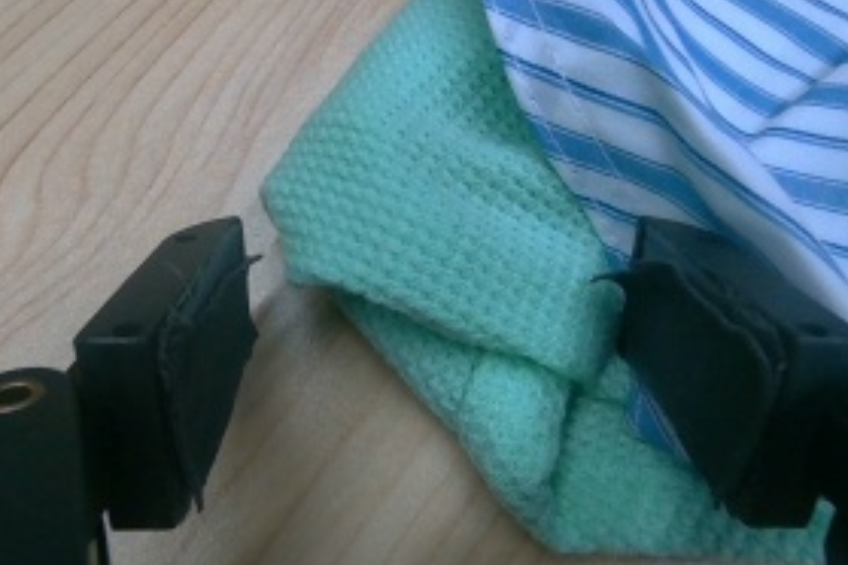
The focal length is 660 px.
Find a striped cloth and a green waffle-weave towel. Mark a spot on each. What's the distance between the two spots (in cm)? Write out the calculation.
Striped cloth: pixel (794, 80), depth ~ 11.0 cm
Green waffle-weave towel: pixel (433, 232), depth ~ 8.7 cm
Difference in the image plane ~ 6.8 cm
Depth difference = 11.0 - 8.7 = 2.3 cm
Straight-line distance = sqrt(difference in the image plane**2 + depth difference**2) = sqrt(6.8**2 + 2.3**2) = 7.2 cm
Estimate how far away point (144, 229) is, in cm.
11.5
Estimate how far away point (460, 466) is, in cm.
9.9
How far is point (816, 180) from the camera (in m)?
0.099
